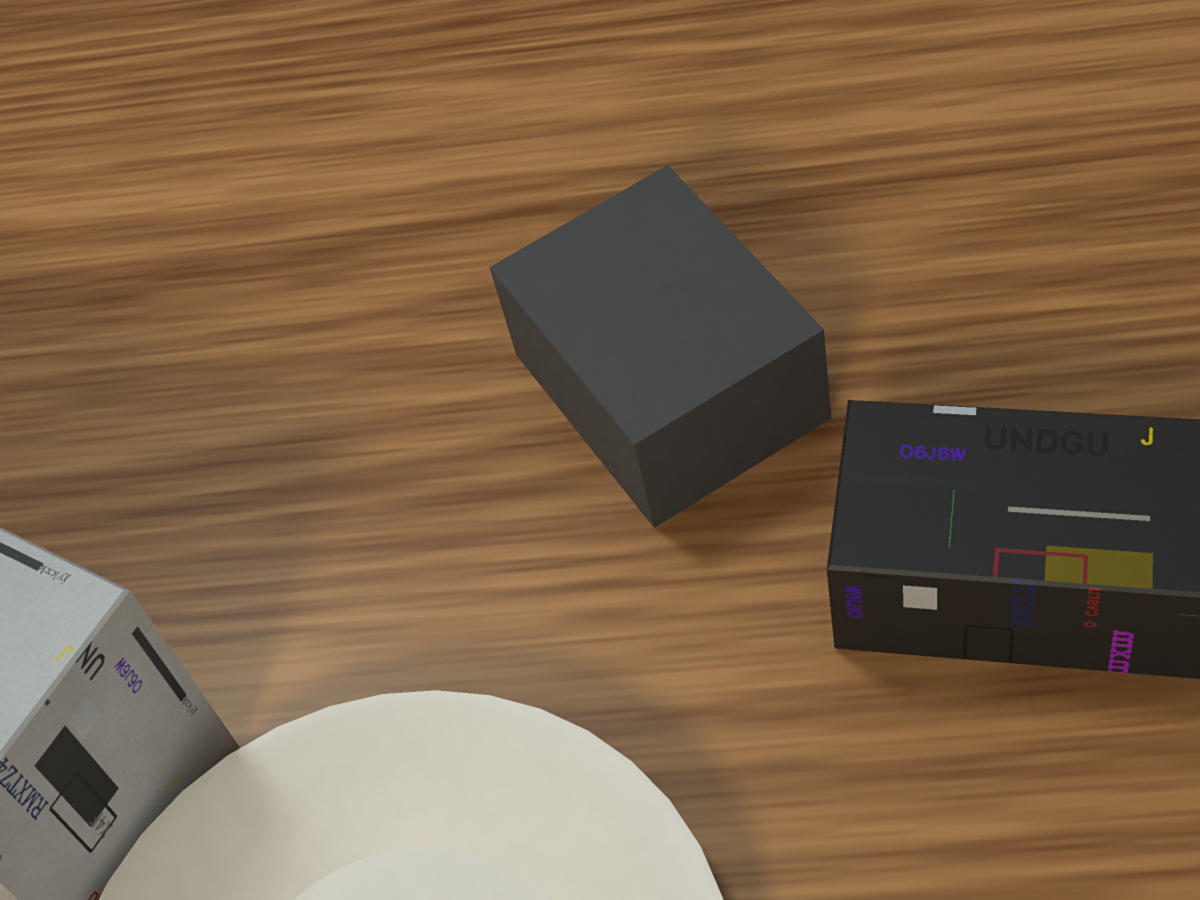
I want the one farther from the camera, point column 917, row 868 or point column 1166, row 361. Point column 1166, row 361.
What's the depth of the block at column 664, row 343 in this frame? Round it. 0.45 metres.
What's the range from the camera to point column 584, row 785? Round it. 0.41 metres.
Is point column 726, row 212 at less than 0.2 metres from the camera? No.
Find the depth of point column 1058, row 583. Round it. 0.40 metres.
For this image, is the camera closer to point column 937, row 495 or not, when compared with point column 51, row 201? Yes.
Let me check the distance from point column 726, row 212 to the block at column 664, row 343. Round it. 0.08 metres.
